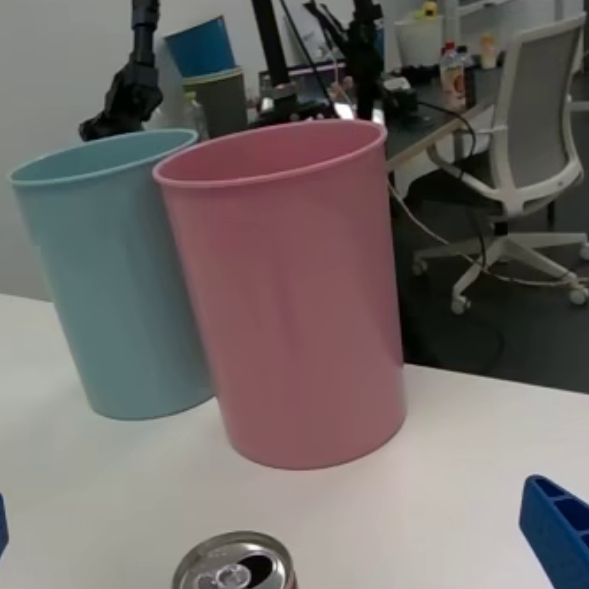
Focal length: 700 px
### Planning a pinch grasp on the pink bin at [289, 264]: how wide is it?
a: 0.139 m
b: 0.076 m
a: 0.139 m

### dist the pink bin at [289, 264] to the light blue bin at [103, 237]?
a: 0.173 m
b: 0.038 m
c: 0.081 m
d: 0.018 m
a: 0.173 m

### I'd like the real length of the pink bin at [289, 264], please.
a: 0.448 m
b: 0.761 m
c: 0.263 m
c: 0.263 m

